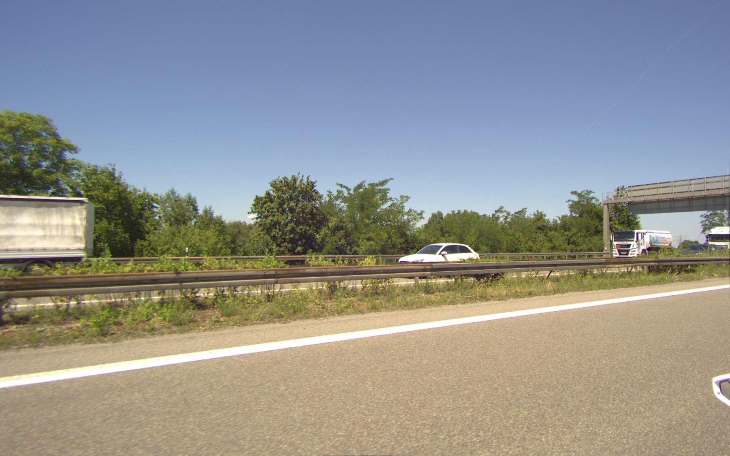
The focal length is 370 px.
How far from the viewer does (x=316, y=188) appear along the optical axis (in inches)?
1285

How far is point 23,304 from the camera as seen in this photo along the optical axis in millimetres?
5968

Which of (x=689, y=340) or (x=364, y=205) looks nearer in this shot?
(x=689, y=340)

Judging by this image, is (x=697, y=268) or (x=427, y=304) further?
(x=697, y=268)

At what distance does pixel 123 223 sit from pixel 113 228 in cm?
46

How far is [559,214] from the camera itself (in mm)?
52289

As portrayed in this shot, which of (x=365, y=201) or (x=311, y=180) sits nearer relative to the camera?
(x=311, y=180)

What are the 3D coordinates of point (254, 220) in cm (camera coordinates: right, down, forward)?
(-948, -83, 3136)

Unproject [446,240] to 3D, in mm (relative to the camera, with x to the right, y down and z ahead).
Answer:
(8353, 977, 39456)

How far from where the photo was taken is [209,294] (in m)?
7.17

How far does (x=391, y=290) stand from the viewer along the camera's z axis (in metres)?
9.12

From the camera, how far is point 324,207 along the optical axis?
36.4 meters

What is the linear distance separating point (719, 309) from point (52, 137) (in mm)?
34467

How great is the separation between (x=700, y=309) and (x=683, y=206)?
149 feet

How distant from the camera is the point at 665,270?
15788 millimetres

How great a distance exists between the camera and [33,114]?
25305 millimetres

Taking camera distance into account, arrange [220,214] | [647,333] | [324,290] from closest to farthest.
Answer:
[647,333] → [324,290] → [220,214]

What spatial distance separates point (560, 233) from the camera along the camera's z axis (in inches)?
1834

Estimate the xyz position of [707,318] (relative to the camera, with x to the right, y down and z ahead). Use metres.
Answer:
(6.25, 1.56, 6.90)

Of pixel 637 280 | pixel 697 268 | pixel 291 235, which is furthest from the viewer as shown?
pixel 291 235

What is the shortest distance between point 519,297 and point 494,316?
2.48m

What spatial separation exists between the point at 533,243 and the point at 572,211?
1847 centimetres

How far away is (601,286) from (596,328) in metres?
6.35
